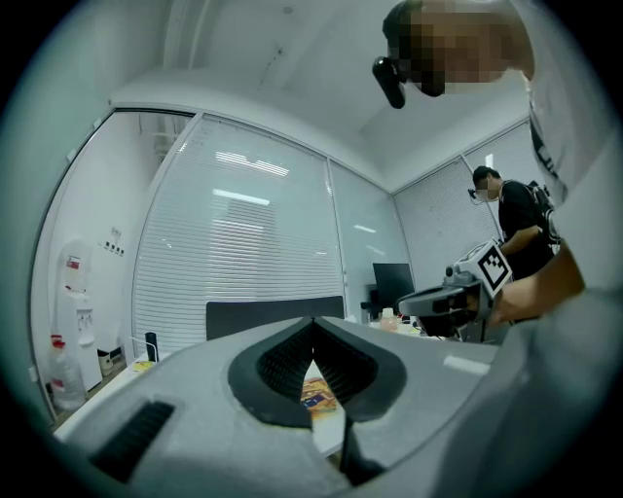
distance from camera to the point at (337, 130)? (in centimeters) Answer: 183.7 centimeters
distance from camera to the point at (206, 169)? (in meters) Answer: 0.738 meters
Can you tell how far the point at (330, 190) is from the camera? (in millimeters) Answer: 1289 millimeters
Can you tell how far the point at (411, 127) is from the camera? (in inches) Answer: 68.0 inches
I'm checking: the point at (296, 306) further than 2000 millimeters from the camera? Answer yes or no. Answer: No
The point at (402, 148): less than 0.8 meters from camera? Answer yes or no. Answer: No
